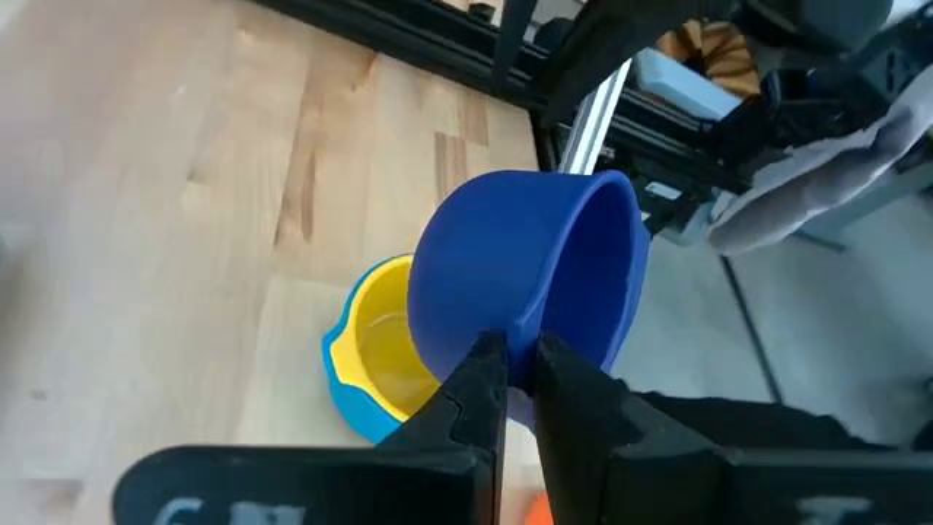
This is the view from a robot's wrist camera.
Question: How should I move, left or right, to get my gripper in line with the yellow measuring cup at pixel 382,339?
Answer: left

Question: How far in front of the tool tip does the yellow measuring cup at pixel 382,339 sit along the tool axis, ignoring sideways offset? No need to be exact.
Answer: 5 inches

